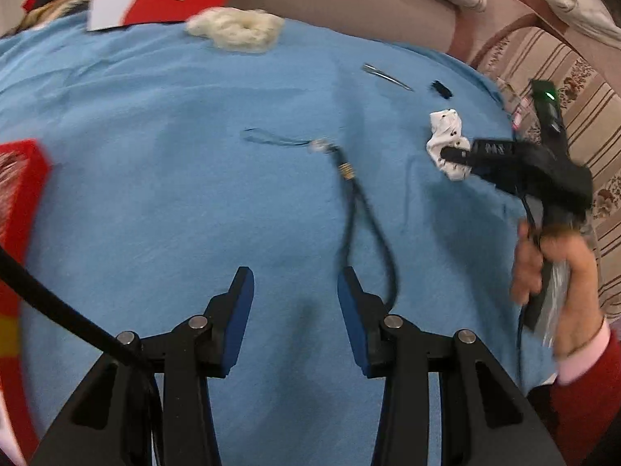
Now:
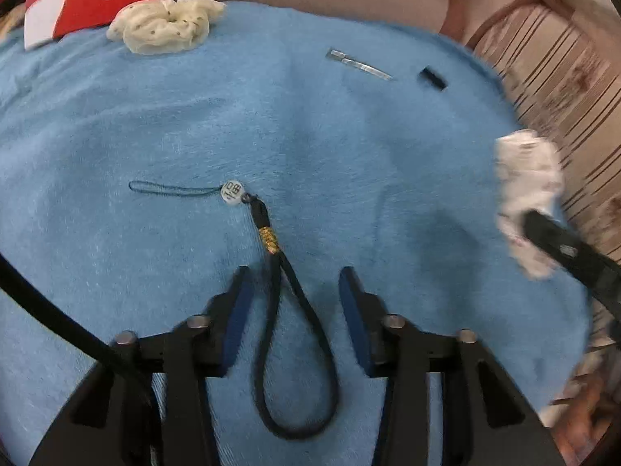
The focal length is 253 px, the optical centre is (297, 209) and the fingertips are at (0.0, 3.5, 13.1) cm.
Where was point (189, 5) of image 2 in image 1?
[260, 17]
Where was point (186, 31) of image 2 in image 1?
[259, 37]
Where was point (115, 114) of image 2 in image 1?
[217, 88]
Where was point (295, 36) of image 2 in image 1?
[337, 51]
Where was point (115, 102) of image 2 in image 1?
[213, 79]
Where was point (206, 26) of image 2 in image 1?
[276, 35]
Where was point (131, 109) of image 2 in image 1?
[229, 86]
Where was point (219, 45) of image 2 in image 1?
[284, 51]
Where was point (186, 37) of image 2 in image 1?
[259, 42]
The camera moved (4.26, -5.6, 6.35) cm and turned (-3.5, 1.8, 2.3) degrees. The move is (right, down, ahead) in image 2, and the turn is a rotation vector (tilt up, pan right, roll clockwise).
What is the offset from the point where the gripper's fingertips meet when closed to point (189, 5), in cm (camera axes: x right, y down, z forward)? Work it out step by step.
Match in image 1: (260, 17)
Lens distortion: too large to triangulate
Depth by eye ≈ 17.5 cm
Right of the camera ≈ -10.9 cm
Down from the camera ≈ -20.6 cm
Offset = (right, down, depth) - fingertips = (-10.9, -20.6, 17.5) - (0.0, 3.5, 13.1) = (-10.9, -24.1, 4.4) cm
Between the fingers? no
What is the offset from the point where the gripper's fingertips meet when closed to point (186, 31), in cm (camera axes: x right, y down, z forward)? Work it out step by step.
Match in image 1: (259, 37)
Lens distortion: too large to triangulate
Depth by eye ≈ 18.0 cm
Right of the camera ≈ -10.6 cm
Down from the camera ≈ -17.0 cm
Offset = (right, down, depth) - fingertips = (-10.6, -17.0, 18.0) - (0.0, 3.5, 13.1) = (-10.6, -20.5, 4.9) cm
Between the fingers? no
